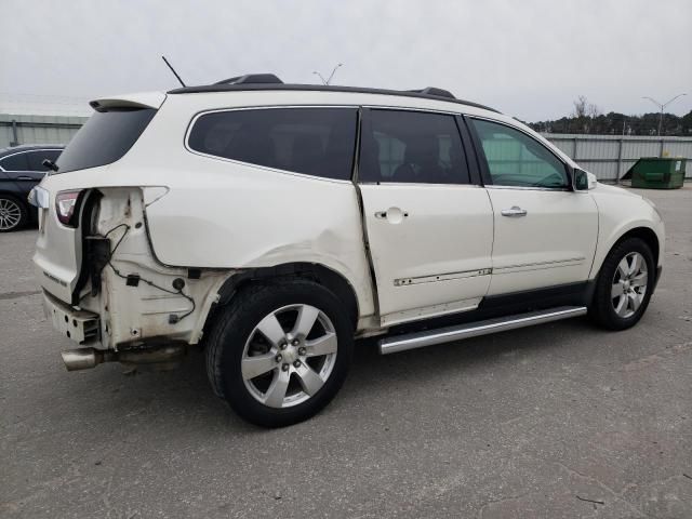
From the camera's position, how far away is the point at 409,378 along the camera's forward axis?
3.56 meters

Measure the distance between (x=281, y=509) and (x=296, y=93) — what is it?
2.17 metres

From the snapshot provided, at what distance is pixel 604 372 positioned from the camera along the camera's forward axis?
11.9 feet

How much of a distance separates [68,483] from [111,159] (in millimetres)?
1549

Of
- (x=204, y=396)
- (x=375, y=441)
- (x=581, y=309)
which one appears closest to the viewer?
(x=375, y=441)

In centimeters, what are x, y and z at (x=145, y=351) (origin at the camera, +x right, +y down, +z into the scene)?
(-102, 47, 268)

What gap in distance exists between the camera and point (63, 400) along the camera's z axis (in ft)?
10.7

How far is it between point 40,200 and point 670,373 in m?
4.12

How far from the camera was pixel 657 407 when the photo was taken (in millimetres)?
3129

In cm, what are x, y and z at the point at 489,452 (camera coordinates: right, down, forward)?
(73, 98, 268)

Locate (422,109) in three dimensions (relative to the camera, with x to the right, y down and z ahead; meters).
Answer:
(0.50, -0.97, 3.43)

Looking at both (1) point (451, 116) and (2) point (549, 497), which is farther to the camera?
(1) point (451, 116)

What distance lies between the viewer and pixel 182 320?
2.65m

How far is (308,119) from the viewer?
3.03 meters

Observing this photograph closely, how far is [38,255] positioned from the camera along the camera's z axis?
122 inches

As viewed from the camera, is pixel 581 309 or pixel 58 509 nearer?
pixel 58 509

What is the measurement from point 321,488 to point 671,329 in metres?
3.60

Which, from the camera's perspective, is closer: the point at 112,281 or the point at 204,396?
the point at 112,281

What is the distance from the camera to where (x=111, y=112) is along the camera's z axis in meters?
2.91

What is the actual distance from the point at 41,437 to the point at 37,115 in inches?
747

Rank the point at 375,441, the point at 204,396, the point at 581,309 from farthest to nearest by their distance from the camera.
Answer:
the point at 581,309 > the point at 204,396 > the point at 375,441

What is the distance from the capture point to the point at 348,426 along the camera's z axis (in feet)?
9.66

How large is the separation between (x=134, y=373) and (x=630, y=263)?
3.97m
